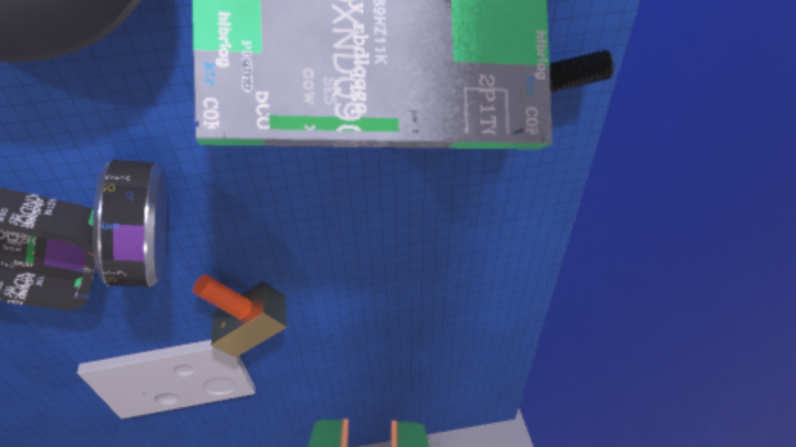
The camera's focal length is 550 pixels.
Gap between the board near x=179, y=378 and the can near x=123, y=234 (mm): 161
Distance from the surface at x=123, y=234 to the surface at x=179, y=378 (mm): 284
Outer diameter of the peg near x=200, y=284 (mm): 19
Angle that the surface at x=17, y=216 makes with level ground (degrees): 89
